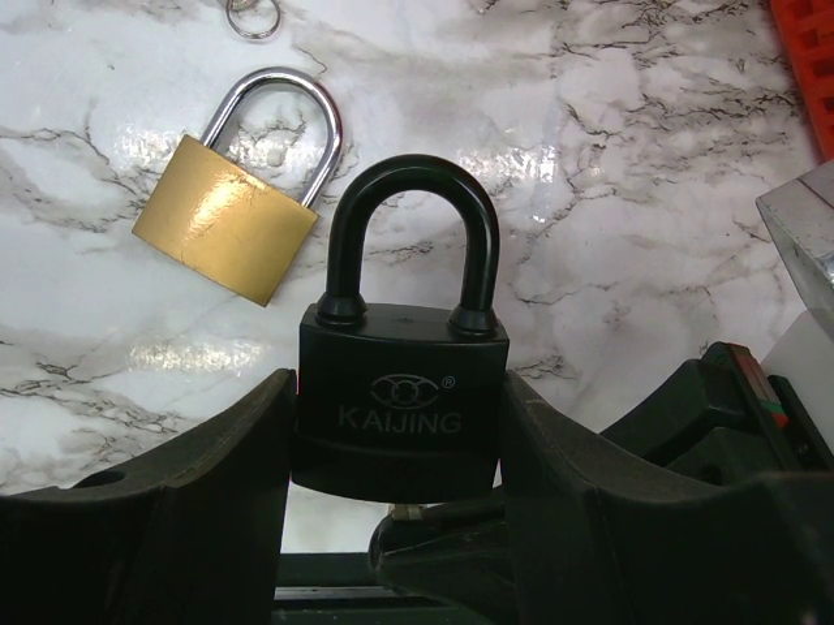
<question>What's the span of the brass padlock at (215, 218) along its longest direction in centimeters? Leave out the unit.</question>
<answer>9.9</answer>
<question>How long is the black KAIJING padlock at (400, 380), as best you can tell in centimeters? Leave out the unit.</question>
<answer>8.7</answer>
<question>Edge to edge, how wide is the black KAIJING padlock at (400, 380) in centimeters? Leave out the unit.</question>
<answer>5.0</answer>
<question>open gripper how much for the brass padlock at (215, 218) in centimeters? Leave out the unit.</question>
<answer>6.0</answer>
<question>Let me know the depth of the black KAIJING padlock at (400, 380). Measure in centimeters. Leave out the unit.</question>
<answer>12.4</answer>
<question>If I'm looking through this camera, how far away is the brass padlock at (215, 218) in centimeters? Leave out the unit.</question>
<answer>22.3</answer>
